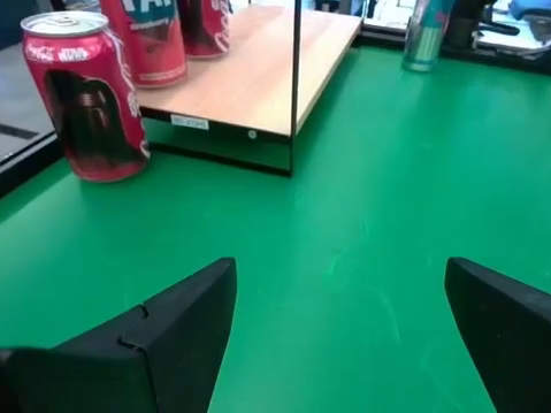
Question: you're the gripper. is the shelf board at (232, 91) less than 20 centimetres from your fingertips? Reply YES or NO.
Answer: NO

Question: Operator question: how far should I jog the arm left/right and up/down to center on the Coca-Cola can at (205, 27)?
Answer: left 12.0 centimetres; up 10.4 centimetres

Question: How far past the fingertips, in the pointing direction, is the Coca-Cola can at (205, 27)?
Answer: roughly 34.0 centimetres

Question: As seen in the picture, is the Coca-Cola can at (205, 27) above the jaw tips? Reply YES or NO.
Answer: YES

